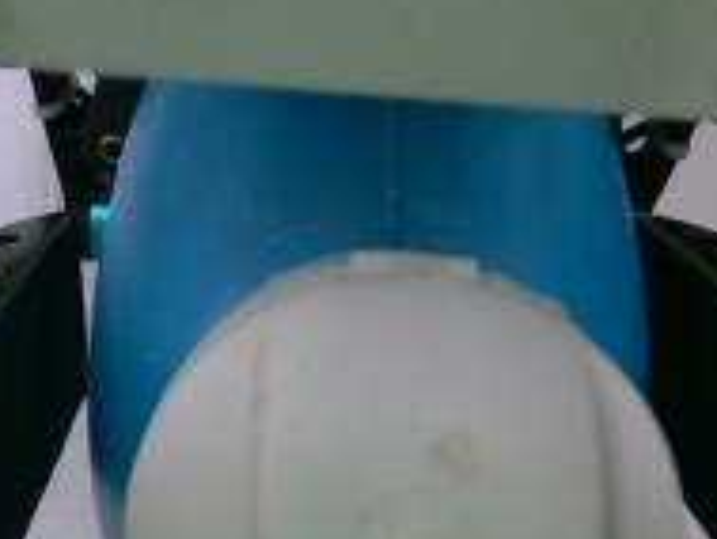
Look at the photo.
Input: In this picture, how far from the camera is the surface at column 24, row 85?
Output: Roughly 25.8 centimeters.
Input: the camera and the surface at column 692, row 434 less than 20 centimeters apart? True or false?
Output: True.
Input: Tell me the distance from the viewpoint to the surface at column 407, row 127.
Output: Close to 7.6 centimeters.
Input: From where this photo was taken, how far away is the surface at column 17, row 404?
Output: Approximately 8.6 centimeters.
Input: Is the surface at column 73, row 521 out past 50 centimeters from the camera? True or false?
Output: False.
